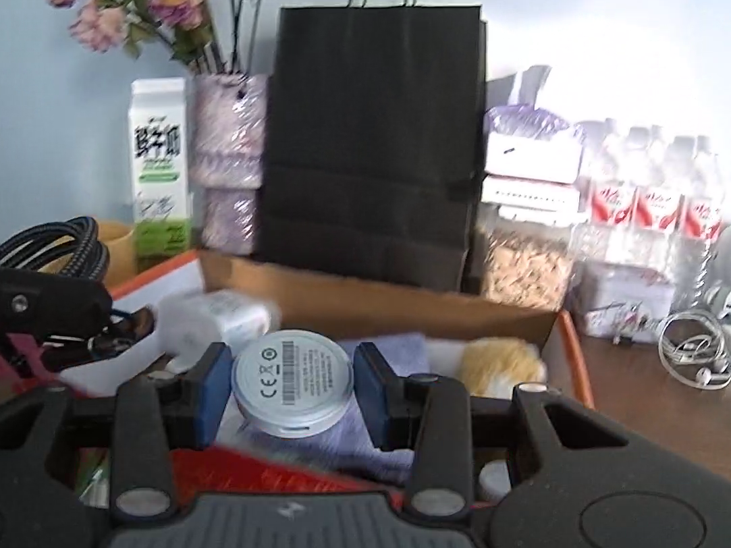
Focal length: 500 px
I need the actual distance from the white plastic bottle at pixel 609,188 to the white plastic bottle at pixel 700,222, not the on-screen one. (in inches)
I'd say 5.1 inches.
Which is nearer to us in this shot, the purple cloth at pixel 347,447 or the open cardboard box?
That's the purple cloth.
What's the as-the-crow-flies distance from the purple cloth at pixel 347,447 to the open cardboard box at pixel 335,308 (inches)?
Roughly 8.0 inches.
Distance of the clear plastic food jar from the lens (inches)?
It's roughly 19.3 inches from the lens.
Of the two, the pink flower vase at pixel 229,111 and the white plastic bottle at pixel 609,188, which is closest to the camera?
Should be the white plastic bottle.
